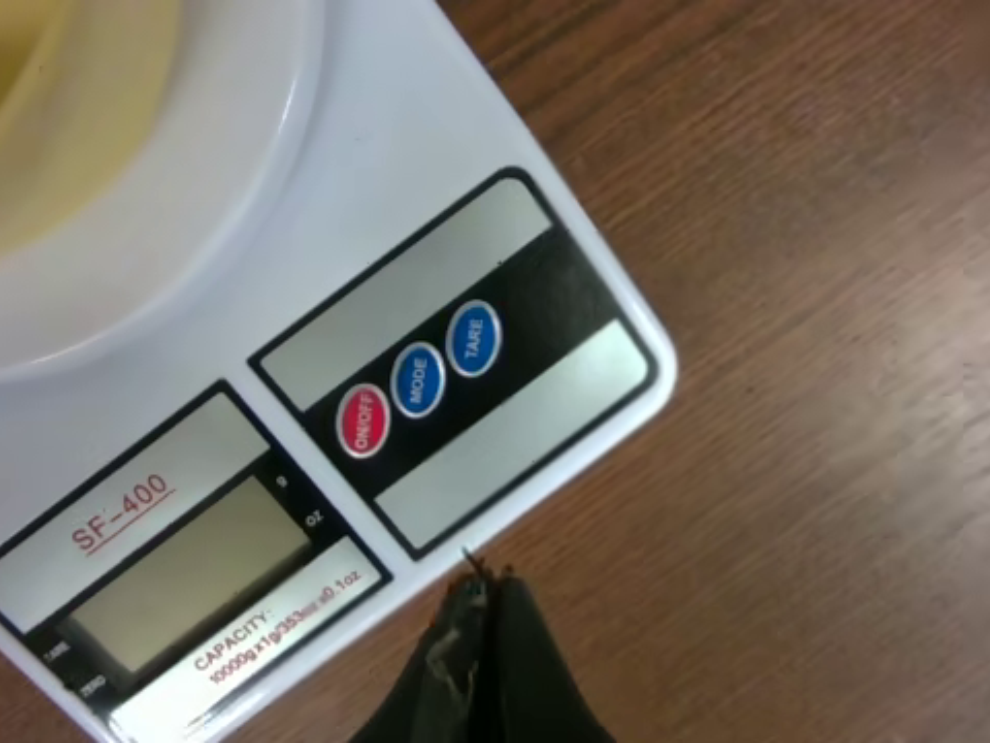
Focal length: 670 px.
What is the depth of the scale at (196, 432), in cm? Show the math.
Actual span ≈ 9.9 cm
Edge pixels: (105, 195), (409, 597)
Span in the image = sqrt((409 - 105)^2 + (597 - 195)^2) = 504 px
Depth = focal length * actual span / span in the image = 670 * 9.9 / 504 = 13.2 cm
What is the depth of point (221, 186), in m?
0.121
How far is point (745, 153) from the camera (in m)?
0.160
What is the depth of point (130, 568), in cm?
13.9
